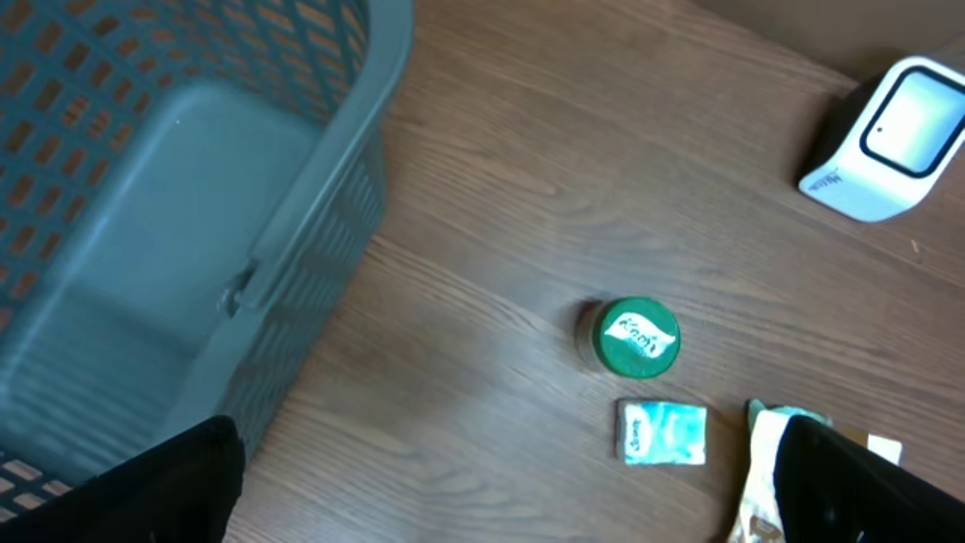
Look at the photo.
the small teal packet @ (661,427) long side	78 millimeters
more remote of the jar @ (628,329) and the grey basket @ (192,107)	the grey basket
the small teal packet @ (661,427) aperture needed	55 millimeters
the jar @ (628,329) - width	62 millimeters
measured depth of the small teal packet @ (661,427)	436 millimeters
